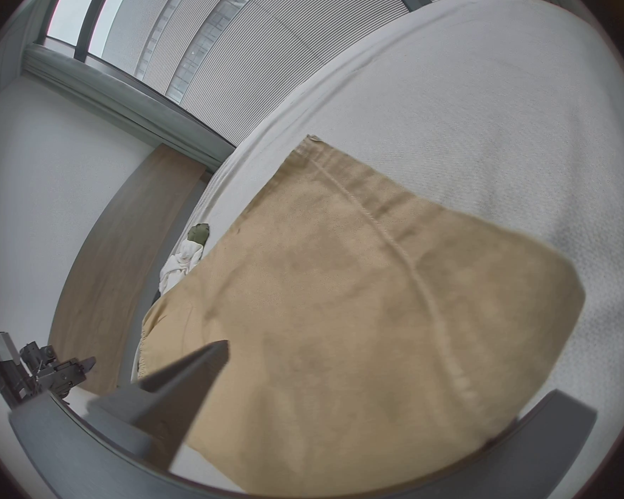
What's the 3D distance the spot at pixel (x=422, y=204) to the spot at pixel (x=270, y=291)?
About 102mm, straight-line.

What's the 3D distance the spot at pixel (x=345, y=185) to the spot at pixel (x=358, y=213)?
About 27mm, straight-line.

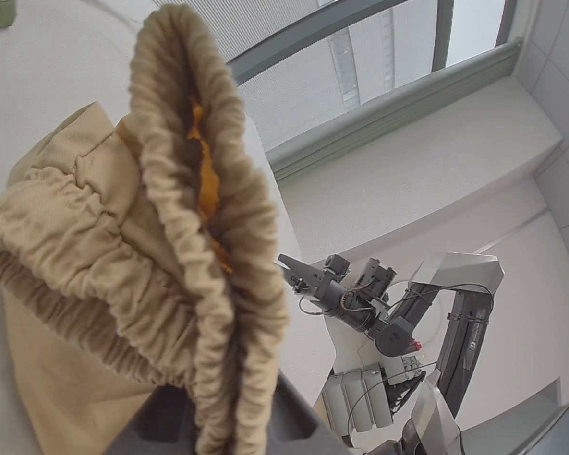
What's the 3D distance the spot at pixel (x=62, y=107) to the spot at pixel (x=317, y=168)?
About 1998mm, straight-line.

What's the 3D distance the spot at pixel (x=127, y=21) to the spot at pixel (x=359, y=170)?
About 1889mm, straight-line.

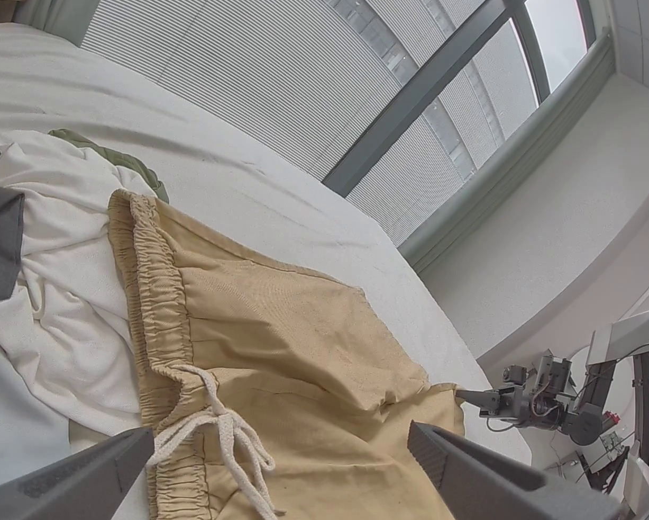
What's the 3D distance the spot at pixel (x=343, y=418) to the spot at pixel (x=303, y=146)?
About 1304mm, straight-line.

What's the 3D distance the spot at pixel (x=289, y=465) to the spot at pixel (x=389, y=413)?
About 171mm, straight-line.

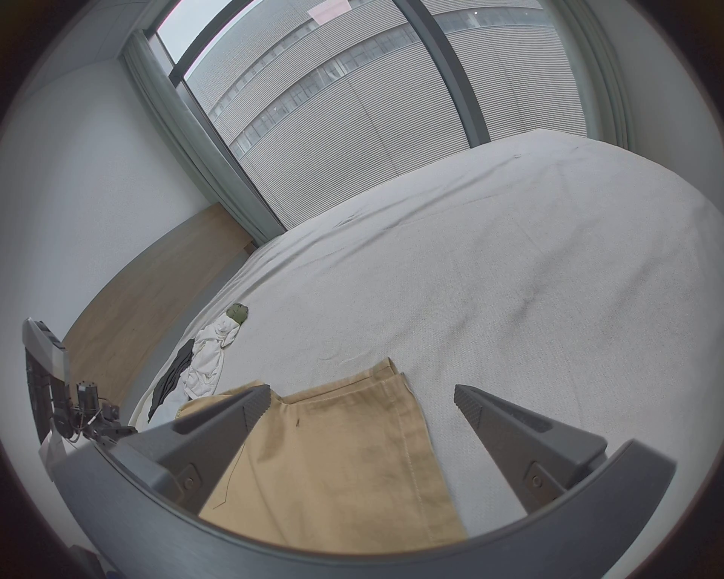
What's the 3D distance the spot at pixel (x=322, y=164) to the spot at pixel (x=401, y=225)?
About 917mm, straight-line.

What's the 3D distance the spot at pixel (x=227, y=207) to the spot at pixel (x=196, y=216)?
About 228mm, straight-line.

